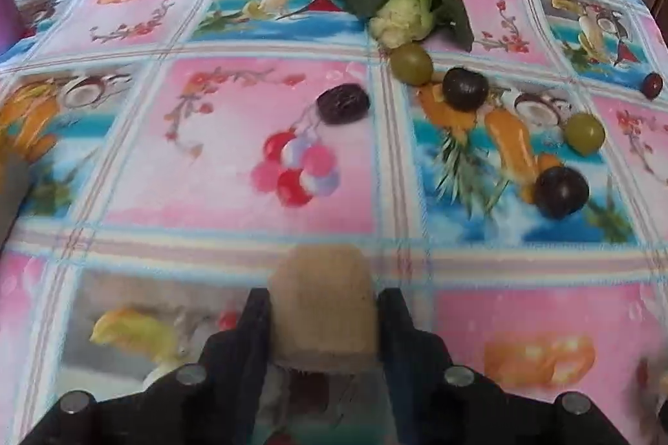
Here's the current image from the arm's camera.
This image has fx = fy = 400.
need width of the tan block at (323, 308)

Around 2.8 centimeters, I'd say.

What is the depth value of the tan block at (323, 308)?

Depth: 10.0 centimeters.

